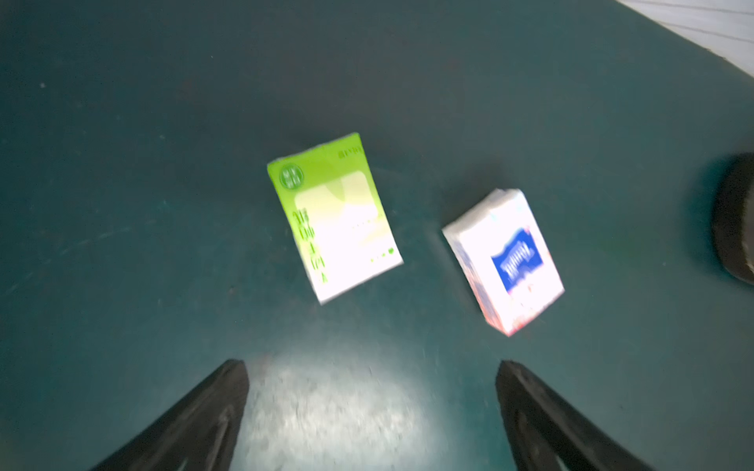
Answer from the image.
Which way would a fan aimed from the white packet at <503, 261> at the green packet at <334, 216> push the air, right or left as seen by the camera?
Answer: left
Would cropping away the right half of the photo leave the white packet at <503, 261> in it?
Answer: no
